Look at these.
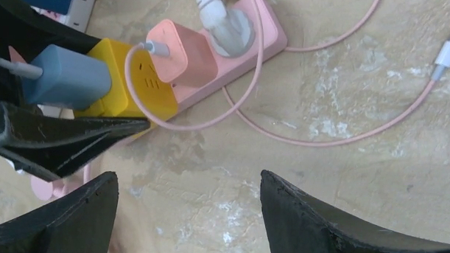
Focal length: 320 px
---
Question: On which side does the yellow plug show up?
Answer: left

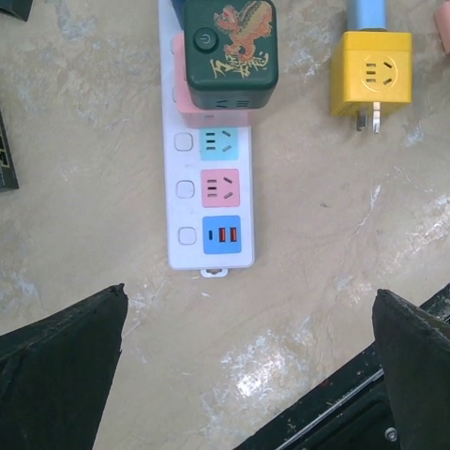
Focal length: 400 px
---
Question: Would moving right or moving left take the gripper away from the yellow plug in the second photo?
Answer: left

